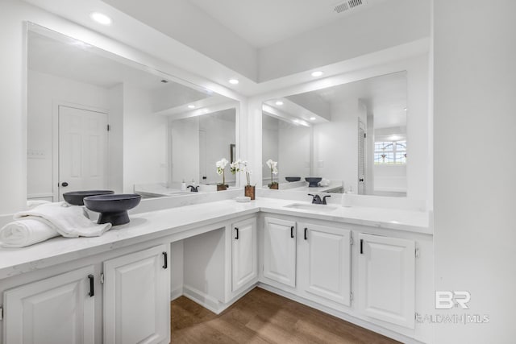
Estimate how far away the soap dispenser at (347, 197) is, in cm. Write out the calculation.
Edge pixels: (349, 187), (348, 207)
Physical size ≈ 20.5 cm
Apparent size = √((349 - 348)² + (207 - 187)²) = 20 px
Focal length ≈ 230 px
Depth = focal length × physical size / apparent size = 230 × 20.5 / 20 = 235.8 cm
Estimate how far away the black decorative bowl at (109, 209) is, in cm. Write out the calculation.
Edge pixels: (83, 200), (141, 200)
Physical size ≈ 37.4 cm
Apparent size = 141 - 83 = 58 px
Depth = focal length × physical size / apparent size = 230 × 37.4 / 58 = 148.3 cm
